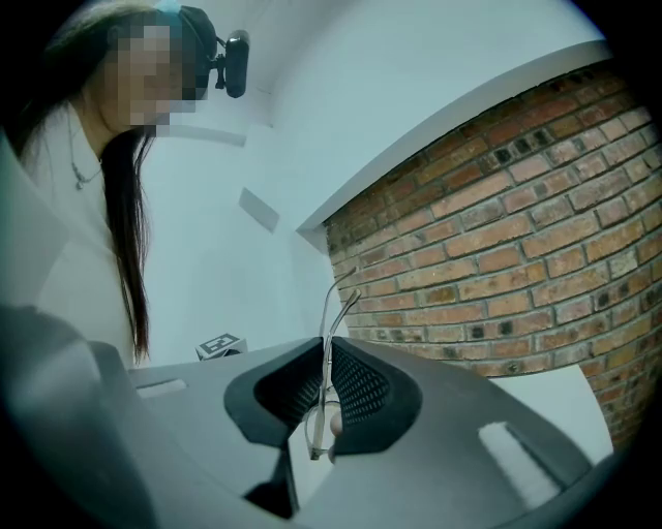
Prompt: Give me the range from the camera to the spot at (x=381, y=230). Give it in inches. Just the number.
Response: 21.0

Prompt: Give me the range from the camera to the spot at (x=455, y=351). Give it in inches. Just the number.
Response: 13.4

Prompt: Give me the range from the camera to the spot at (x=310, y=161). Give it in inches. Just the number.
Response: 21.6

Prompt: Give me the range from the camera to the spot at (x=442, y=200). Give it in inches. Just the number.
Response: 14.7

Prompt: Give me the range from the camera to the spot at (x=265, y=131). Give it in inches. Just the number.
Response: 31.3

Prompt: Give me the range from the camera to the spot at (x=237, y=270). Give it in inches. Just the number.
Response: 22.3

